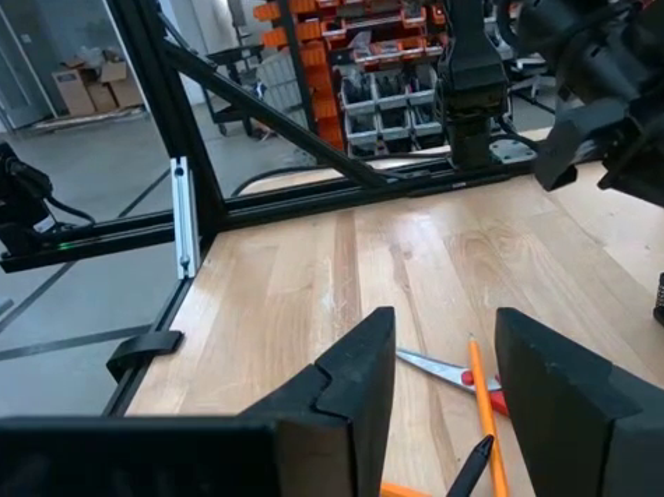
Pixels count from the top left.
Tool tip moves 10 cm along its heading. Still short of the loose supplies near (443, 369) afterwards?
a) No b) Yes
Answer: b) Yes
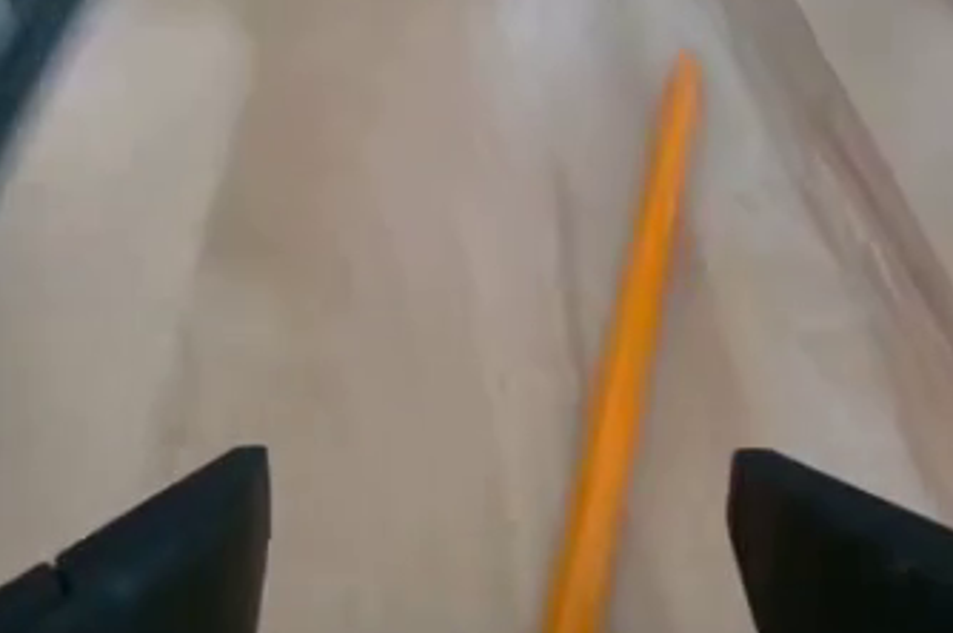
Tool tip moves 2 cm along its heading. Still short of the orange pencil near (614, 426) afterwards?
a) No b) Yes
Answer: b) Yes
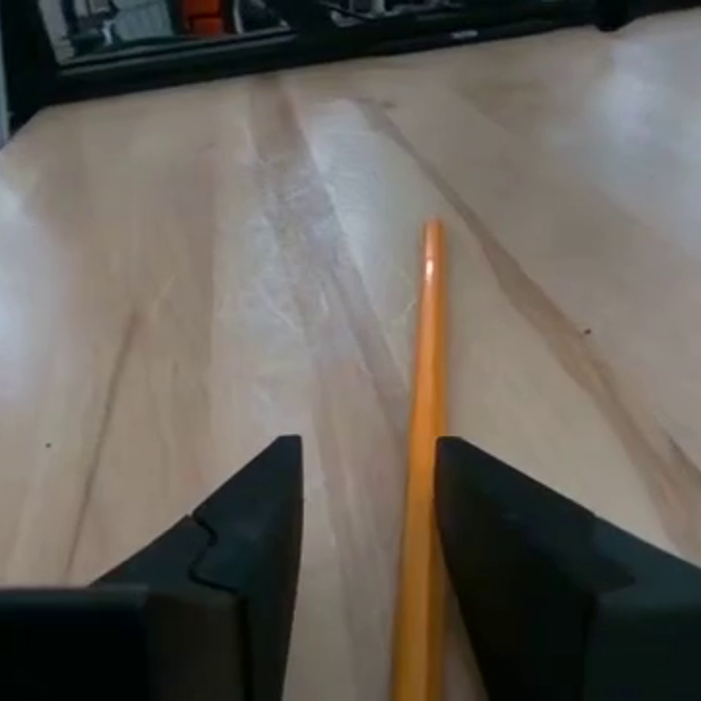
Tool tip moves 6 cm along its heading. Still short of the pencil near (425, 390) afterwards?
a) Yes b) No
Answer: b) No
